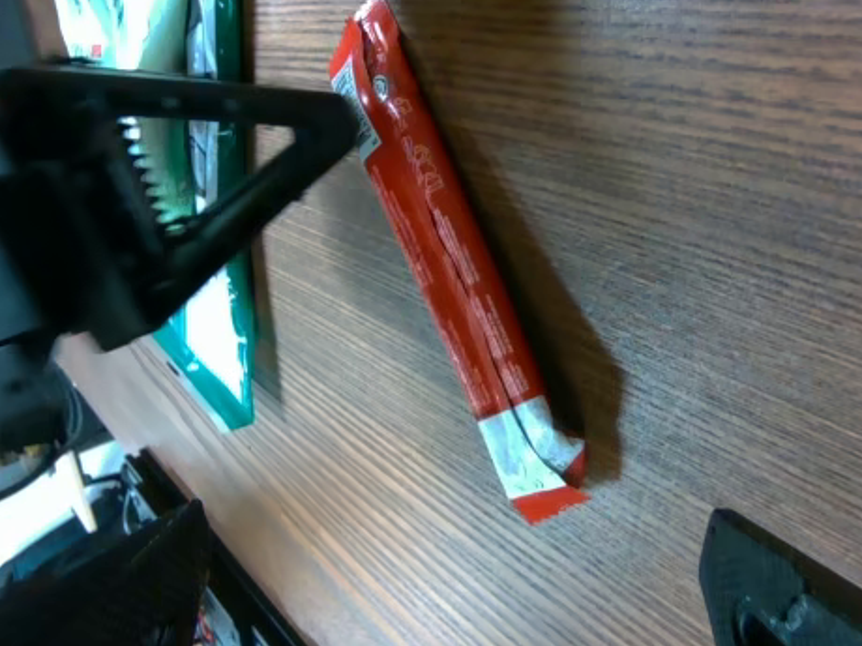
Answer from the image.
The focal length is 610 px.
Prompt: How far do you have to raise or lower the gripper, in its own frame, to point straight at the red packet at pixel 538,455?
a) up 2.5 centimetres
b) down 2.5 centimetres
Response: b

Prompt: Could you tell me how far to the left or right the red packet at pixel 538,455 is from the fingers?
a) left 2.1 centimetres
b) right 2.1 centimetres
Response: b

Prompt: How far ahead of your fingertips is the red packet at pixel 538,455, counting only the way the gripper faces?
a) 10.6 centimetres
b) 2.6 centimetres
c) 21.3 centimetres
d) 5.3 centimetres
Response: d

